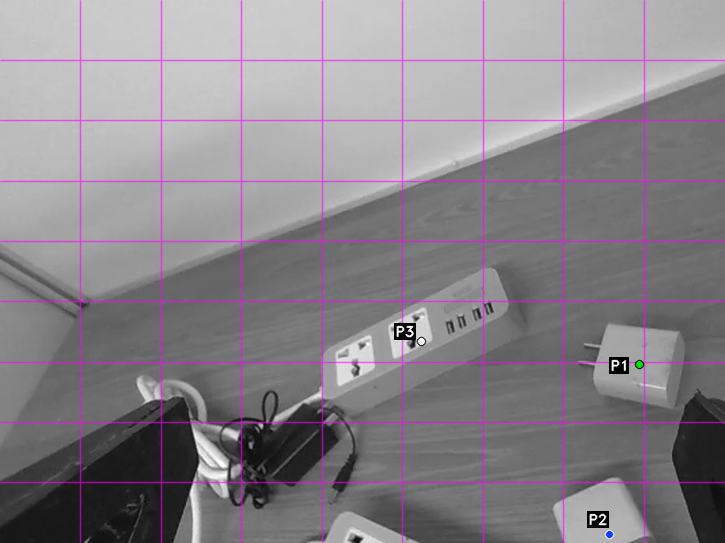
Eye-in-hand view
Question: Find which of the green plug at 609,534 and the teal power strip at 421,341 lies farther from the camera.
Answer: teal power strip

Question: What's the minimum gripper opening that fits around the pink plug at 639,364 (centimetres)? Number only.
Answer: 4.7

